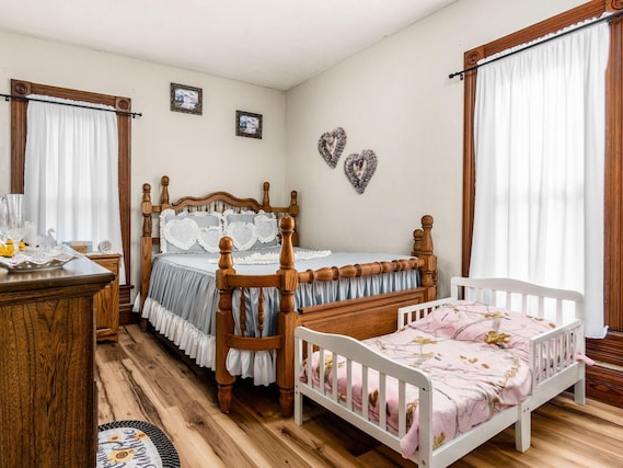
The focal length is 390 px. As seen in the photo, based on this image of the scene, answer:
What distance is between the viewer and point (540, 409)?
216 centimetres

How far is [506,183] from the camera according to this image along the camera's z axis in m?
2.59

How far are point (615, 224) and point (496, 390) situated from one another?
1.23 metres

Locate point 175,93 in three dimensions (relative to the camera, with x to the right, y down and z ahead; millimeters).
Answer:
(-1432, -1478, 4068)

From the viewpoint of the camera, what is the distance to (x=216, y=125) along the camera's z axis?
4359 millimetres

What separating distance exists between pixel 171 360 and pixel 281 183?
2.62 m

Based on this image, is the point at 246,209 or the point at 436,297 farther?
the point at 246,209

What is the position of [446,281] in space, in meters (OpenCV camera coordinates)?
(1.05, 0.37, 3.02)

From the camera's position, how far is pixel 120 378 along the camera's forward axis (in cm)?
256

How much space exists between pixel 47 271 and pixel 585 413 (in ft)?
8.47

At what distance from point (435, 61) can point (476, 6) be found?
449mm

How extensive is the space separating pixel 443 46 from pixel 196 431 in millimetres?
3106

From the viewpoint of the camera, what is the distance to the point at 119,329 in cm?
373

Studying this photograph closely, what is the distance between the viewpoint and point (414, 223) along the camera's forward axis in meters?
3.24

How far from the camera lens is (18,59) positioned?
3339 mm

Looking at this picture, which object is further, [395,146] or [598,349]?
[395,146]

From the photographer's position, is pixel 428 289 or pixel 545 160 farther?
pixel 428 289

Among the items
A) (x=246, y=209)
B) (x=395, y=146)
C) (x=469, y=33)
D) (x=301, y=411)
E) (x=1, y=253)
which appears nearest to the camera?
(x=1, y=253)

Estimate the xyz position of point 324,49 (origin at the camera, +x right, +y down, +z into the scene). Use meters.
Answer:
(0.13, -1.77, 3.71)

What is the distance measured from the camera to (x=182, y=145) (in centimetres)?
414

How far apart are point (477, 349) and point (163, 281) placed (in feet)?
8.17

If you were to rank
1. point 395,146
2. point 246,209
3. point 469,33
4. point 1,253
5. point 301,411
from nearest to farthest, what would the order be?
point 1,253 → point 301,411 → point 469,33 → point 395,146 → point 246,209

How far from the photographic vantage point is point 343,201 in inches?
157
